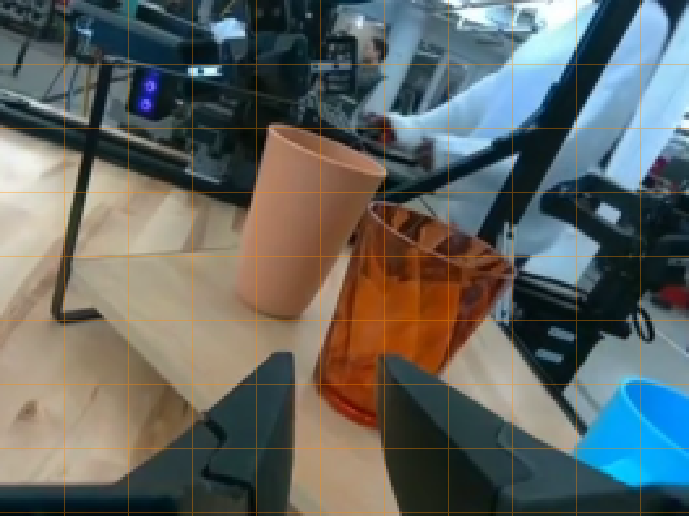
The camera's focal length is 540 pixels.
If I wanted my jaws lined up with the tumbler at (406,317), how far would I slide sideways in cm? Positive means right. 5.5
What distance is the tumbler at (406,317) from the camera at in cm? 30.0
